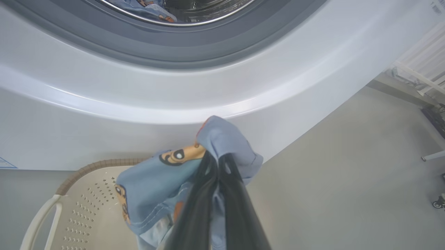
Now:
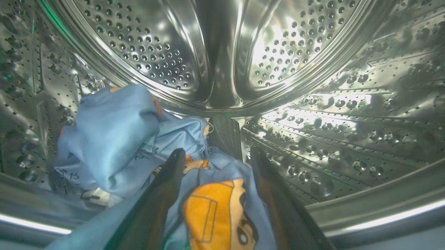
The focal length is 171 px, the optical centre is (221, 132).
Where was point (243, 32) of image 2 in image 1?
out of view
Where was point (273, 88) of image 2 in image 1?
[217, 2]
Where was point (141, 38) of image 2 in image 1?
out of view
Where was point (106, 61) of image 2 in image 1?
out of view
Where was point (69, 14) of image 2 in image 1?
out of view
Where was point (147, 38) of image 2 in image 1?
out of view
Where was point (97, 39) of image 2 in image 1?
out of view
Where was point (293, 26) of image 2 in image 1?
out of view
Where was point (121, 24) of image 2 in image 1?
out of view
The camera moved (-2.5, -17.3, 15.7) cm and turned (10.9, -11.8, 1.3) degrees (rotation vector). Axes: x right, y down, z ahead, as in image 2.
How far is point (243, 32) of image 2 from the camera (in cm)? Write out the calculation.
Match in image 1: out of view, so can't triangulate
Estimated depth ≈ 27.5 cm
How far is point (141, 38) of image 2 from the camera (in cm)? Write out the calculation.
Match in image 1: out of view, so can't triangulate
Estimated depth ≈ 29.5 cm
